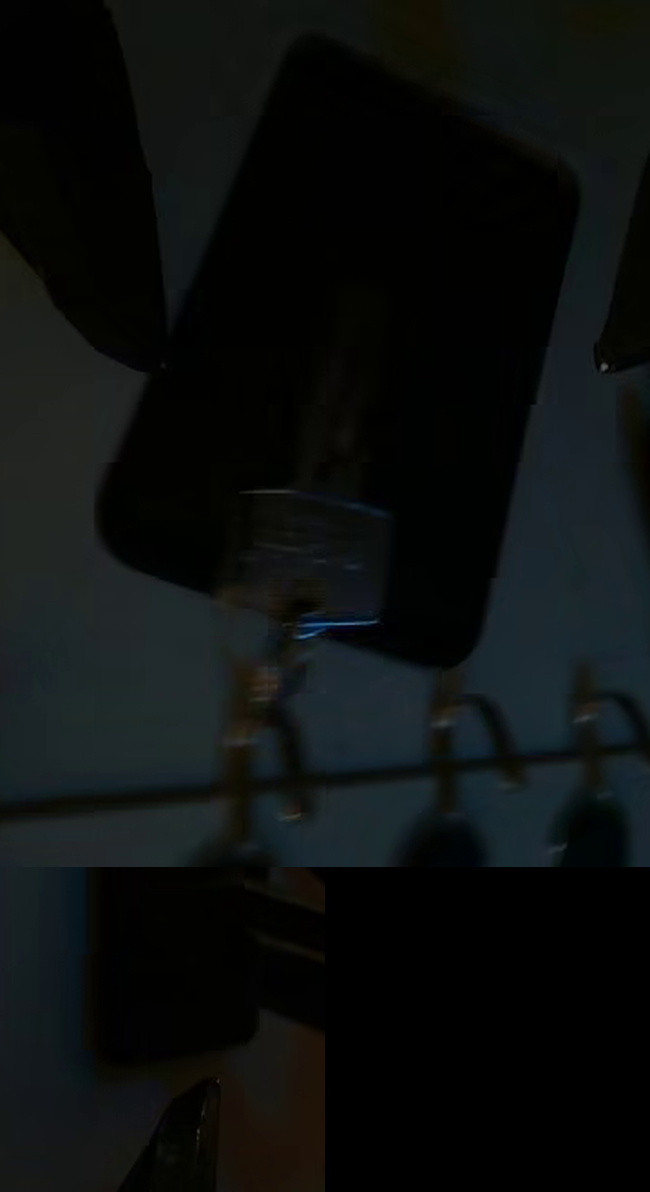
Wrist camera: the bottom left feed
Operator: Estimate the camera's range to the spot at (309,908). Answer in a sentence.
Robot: In camera coordinates, the spot at (309,908) has a depth of 13.9 centimetres.
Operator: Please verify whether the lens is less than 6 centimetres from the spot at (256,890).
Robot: no
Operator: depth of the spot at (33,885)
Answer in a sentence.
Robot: In camera coordinates, the spot at (33,885) has a depth of 17.6 centimetres.
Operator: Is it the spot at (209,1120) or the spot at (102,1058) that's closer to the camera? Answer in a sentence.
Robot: Weighing the spot at (209,1120) against the spot at (102,1058) for camera distance, the nearer is the spot at (209,1120).
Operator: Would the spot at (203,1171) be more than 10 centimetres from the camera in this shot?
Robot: no
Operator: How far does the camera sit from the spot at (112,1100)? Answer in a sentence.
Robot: Relative to the camera, the spot at (112,1100) sits at a depth of 20.2 centimetres.
